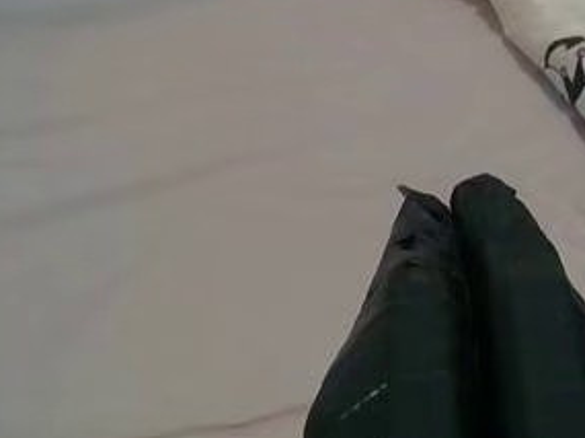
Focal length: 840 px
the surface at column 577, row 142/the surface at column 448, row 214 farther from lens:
The surface at column 577, row 142.
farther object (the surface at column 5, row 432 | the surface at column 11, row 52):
The surface at column 11, row 52.
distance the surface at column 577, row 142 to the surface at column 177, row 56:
41.0 centimetres.
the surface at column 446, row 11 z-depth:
88.8 centimetres.
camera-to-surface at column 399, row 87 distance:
79.9 centimetres.
